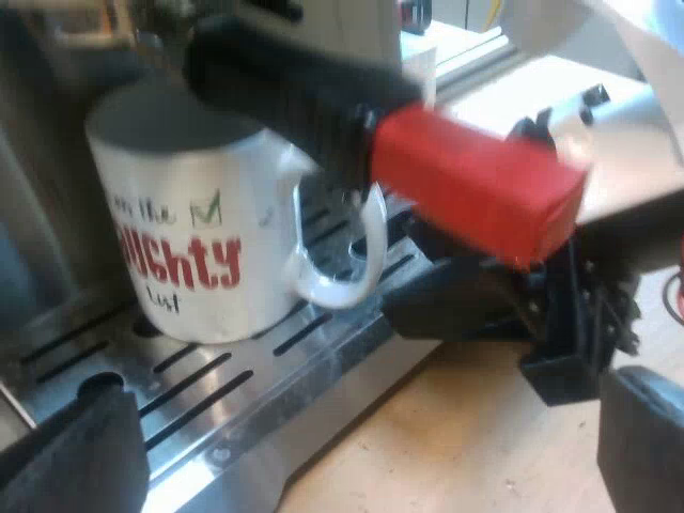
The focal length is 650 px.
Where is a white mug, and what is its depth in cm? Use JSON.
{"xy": [200, 182], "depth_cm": 23.8}
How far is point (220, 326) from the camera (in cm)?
28.4
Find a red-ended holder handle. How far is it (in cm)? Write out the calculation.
Pixel: (495, 192)
Opposite edges: (378, 129), (573, 230)
Size in pixels = sqrt((573 - 378)^2 + (230 - 129)^2) = 220 px
Physical size ≈ 4.9 cm
Distance from the camera = focal length * physical size / size in pixels = 650 * 4.9 / 220 = 14.5 cm
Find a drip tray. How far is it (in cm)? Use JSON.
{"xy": [236, 414], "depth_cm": 26.2}
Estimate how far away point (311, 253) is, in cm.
33.4
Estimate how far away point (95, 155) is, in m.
0.247
